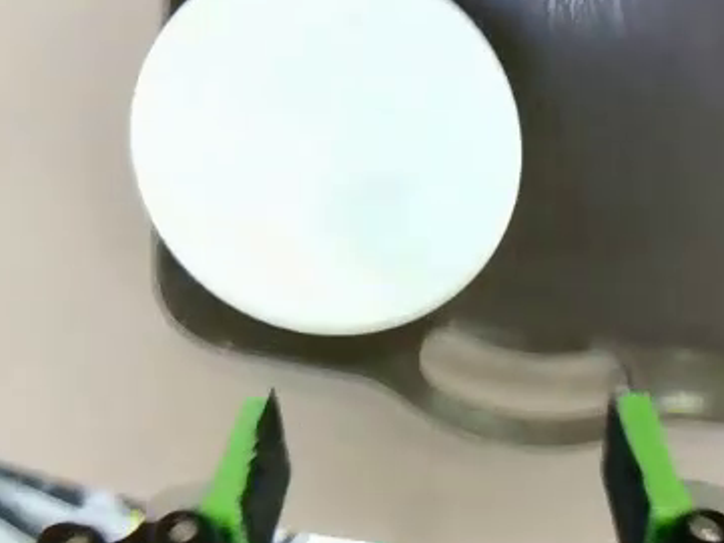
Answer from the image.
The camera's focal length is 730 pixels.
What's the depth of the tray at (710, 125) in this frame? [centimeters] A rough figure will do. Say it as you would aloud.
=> twenty-four centimetres
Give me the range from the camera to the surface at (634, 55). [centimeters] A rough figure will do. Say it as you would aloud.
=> twenty-three centimetres
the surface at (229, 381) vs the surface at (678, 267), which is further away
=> the surface at (229, 381)
